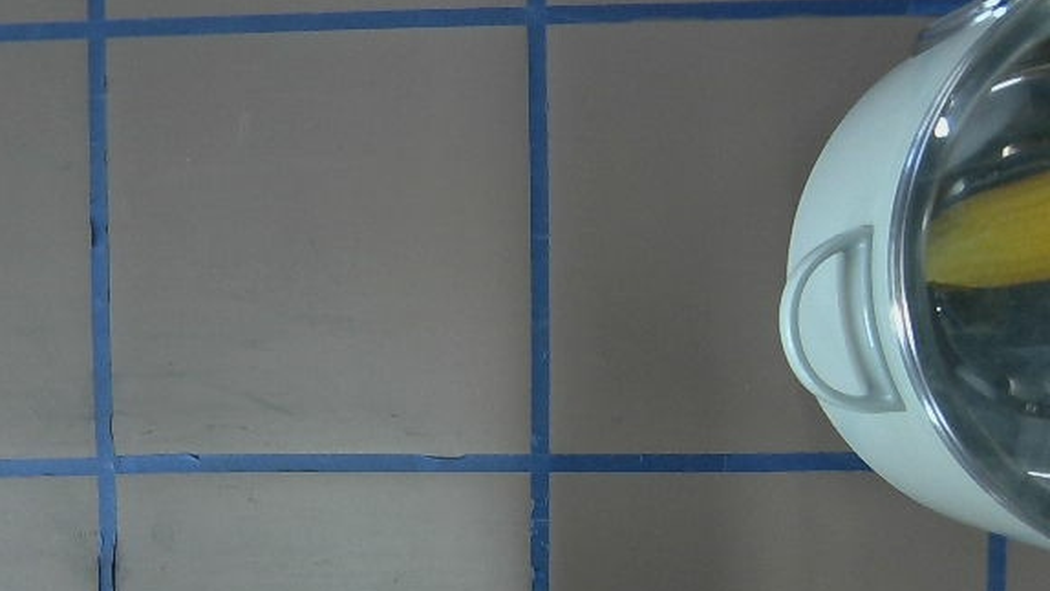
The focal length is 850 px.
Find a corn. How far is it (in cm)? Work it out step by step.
Position in the image: (990, 238)
Edges: (987, 191), (987, 286)
Apparent size = 286 − 191 = 95 px
Physical size ≈ 4.2 cm
Depth = focal length × physical size / apparent size = 850 × 4.2 / 95 = 37.6 cm
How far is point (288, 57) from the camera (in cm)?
45.3
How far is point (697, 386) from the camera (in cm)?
44.9
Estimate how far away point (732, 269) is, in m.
0.446
